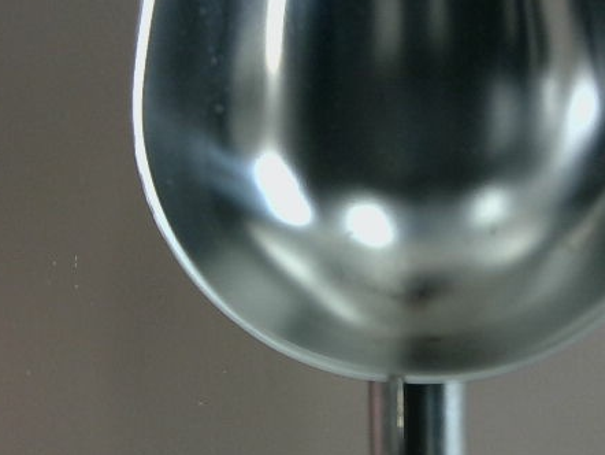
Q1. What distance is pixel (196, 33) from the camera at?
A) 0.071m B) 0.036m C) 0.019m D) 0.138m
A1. D

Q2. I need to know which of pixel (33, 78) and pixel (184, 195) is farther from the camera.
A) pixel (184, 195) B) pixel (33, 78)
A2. B

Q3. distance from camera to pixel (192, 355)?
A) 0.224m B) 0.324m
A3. B

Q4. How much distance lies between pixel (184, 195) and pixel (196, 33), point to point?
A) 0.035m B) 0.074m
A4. A

